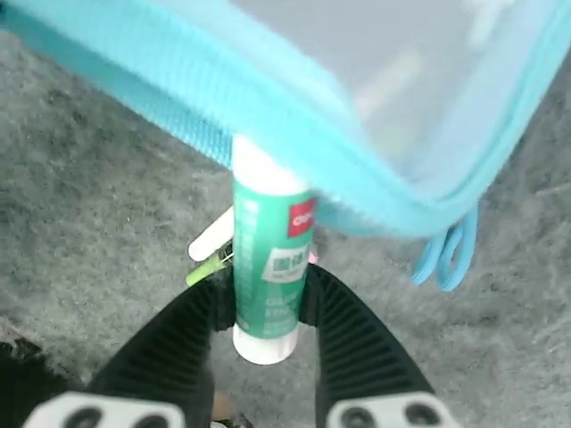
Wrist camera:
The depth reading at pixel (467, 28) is 17 centimetres.
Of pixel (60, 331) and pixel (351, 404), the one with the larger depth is pixel (60, 331).
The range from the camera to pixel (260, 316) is 11 centimetres.
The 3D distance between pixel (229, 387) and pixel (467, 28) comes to 24 centimetres.
